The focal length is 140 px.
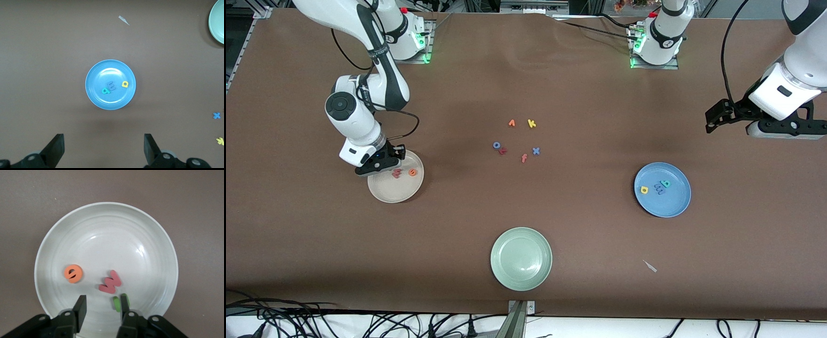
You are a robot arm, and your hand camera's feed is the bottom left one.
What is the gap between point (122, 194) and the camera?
204 millimetres

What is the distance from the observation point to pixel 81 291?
0.680ft

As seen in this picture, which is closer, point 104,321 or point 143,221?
point 143,221

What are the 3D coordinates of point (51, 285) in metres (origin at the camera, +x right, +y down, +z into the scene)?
(-0.088, 0.045, 0.194)

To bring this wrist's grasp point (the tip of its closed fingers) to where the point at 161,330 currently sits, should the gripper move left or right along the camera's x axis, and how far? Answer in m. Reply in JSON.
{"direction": "right", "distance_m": 0.045}

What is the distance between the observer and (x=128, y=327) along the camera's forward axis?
0.308 ft

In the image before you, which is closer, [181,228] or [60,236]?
[60,236]

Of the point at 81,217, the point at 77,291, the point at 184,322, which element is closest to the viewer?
the point at 81,217

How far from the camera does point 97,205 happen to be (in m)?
0.179

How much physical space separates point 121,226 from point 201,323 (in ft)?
0.713

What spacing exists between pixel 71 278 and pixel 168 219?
175 mm

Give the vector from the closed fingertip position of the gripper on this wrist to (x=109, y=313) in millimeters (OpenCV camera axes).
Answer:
(6, 33, 50)

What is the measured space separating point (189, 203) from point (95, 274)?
186mm

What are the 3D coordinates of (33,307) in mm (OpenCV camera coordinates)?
(-122, 82, 206)

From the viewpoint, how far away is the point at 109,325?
0.211m

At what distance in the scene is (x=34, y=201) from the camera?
194 millimetres

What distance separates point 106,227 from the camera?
199 mm

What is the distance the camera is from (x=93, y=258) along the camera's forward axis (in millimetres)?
204

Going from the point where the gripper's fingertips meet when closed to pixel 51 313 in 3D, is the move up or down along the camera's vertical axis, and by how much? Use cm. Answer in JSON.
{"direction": "down", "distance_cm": 2.4}

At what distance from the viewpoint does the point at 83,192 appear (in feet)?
0.653

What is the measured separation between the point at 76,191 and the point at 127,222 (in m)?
0.087

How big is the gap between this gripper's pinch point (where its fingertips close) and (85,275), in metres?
0.058

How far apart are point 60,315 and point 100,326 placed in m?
0.114

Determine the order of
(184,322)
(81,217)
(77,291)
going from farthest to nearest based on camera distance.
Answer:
1. (184,322)
2. (77,291)
3. (81,217)

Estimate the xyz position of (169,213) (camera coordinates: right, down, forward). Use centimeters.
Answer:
(9.0, -6.5, 21.3)

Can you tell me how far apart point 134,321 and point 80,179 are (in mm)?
198

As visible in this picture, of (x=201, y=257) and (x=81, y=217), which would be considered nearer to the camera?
(x=81, y=217)
